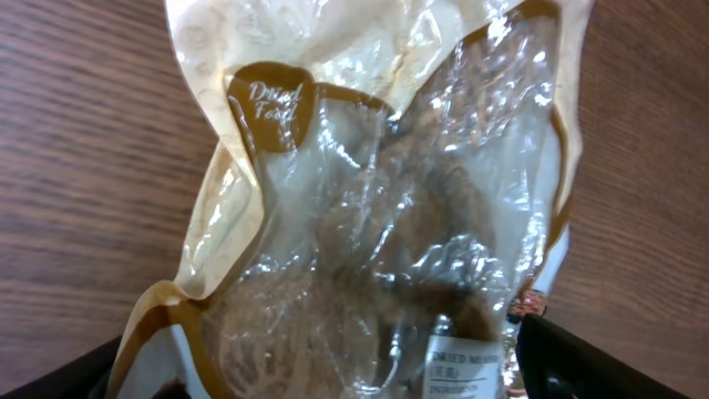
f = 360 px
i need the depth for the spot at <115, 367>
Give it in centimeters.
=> 6.8
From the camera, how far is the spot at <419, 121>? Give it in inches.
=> 4.3
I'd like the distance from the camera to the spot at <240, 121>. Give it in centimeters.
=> 9.5
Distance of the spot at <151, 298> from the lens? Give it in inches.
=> 3.6
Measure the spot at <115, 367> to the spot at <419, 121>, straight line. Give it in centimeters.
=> 9.5
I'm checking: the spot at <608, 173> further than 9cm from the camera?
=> Yes
